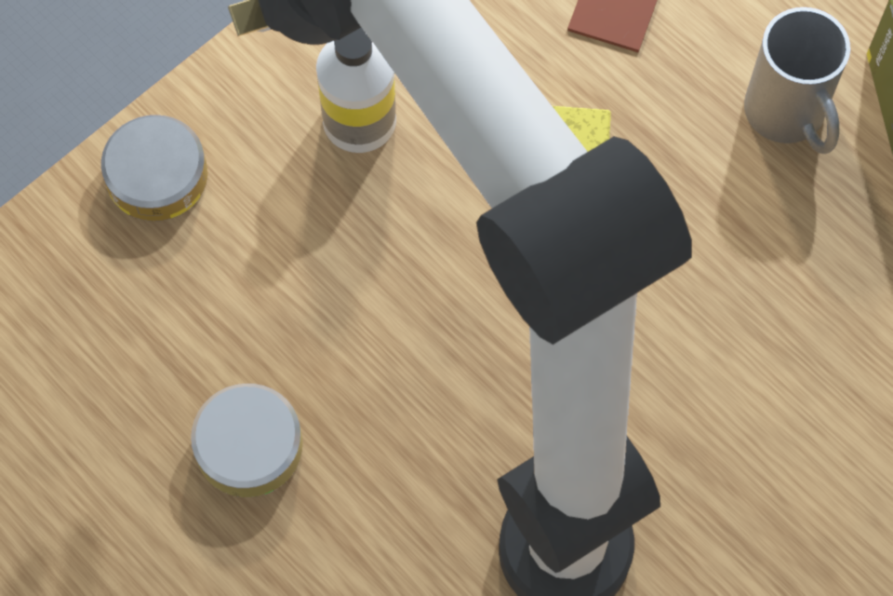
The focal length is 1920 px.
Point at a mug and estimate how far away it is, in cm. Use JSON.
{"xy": [792, 99], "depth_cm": 155.5}
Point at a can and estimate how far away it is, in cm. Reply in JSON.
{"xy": [246, 440], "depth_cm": 148.8}
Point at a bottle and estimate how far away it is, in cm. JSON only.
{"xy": [356, 93], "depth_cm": 153.2}
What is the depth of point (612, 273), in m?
0.986
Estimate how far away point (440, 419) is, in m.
1.531
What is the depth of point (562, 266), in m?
0.975
